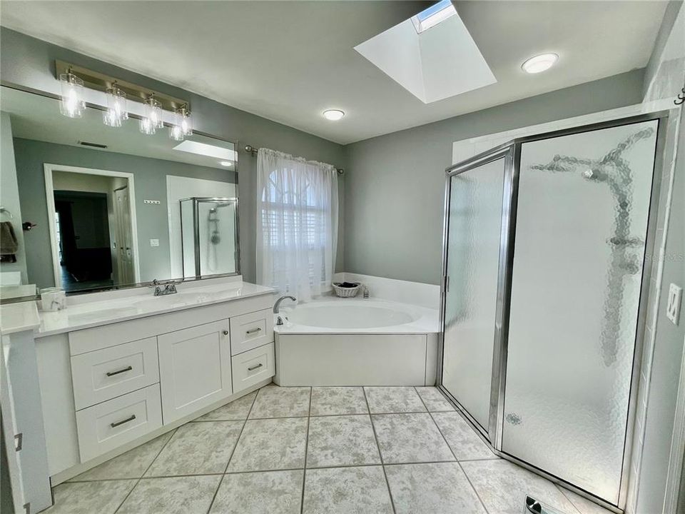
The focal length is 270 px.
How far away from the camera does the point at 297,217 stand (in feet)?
9.56

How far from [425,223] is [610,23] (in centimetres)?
178

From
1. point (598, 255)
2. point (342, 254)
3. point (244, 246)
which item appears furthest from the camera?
point (342, 254)

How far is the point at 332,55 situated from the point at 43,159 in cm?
180

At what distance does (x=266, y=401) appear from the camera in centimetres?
207

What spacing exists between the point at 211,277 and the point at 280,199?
3.29ft

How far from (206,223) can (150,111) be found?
86cm

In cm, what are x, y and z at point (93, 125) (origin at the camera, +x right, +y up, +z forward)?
(-158, 84, 171)

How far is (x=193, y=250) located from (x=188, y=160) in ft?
2.37

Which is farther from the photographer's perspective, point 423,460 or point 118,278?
point 118,278

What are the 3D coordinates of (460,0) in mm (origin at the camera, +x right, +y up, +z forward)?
(554, 1203, 1262)

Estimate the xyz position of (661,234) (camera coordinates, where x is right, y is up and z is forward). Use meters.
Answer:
(1.27, 0.09, 1.07)

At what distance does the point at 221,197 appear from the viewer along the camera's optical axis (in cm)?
234

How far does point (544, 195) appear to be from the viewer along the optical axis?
1.41 meters

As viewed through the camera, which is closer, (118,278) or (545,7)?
(545,7)

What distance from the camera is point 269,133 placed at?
105 inches

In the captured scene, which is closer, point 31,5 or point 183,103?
point 31,5

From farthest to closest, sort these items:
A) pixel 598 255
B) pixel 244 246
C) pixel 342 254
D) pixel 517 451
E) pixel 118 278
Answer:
pixel 342 254, pixel 244 246, pixel 118 278, pixel 517 451, pixel 598 255

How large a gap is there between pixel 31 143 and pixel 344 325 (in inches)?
108

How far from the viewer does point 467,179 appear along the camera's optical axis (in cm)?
198

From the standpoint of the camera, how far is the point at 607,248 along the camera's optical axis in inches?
49.1

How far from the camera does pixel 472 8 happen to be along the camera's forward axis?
1.31 meters

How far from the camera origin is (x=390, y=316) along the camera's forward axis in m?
2.92
